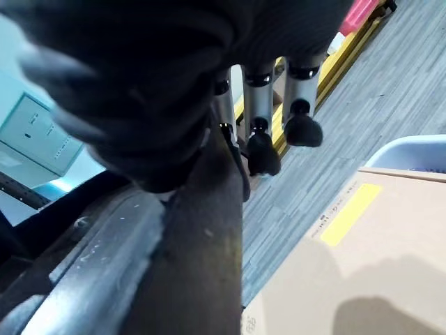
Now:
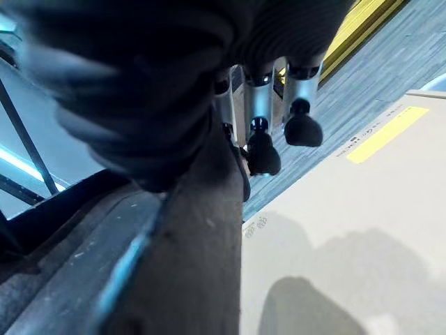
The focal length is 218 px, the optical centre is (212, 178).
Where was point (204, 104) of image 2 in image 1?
on the gripper
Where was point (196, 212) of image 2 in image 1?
on the gripper
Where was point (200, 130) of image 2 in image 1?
on the gripper
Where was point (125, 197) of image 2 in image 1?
on the gripper
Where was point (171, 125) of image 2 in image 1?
on the gripper
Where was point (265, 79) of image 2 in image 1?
on the gripper
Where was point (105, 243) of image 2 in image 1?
on the gripper
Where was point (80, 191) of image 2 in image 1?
on the gripper
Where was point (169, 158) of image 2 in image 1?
on the gripper
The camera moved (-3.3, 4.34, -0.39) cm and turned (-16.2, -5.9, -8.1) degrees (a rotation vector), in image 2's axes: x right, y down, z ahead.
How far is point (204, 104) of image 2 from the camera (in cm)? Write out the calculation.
Same point in image 1: it moves with the camera, so can't triangulate
Depth by eye ≈ 6.7 cm
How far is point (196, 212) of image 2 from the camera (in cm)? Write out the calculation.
Same point in image 1: it moves with the camera, so can't triangulate
Depth by eye ≈ 6.2 cm
